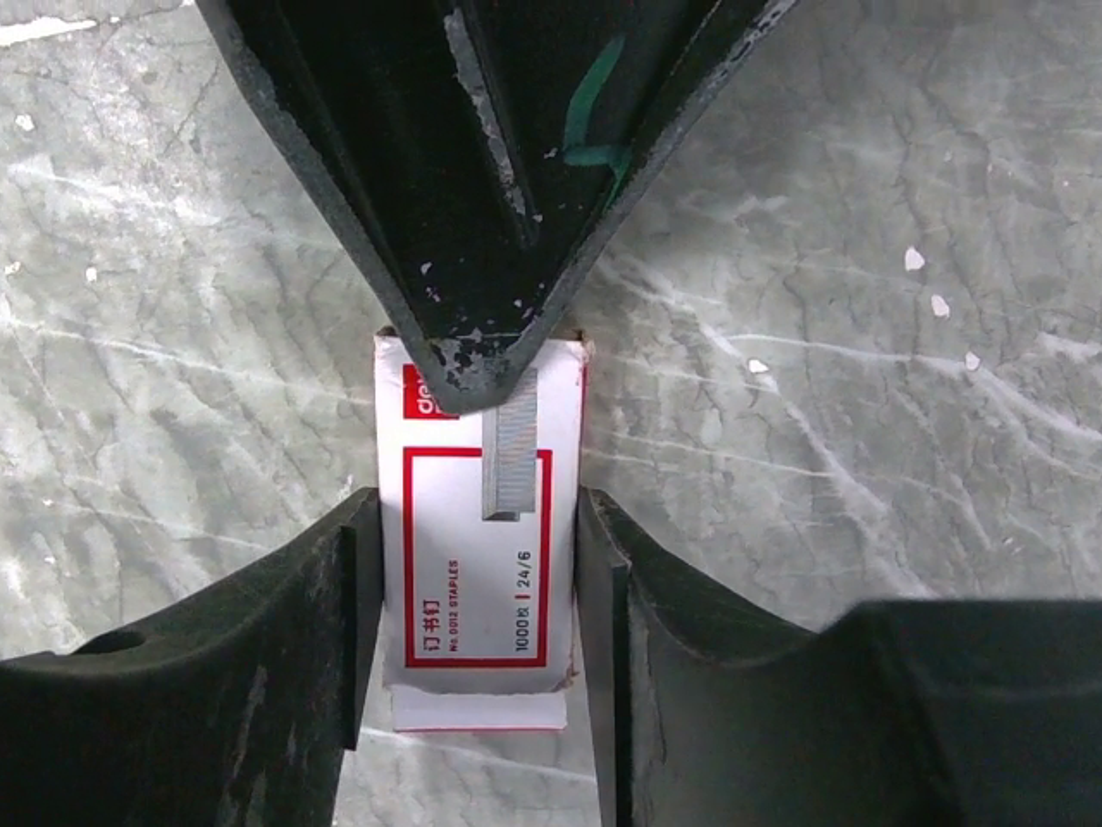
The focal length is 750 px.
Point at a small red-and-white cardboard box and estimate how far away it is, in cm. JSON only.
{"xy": [477, 469], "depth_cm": 13.5}
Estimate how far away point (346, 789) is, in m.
0.168
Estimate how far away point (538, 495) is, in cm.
13.7
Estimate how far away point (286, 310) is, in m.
0.144
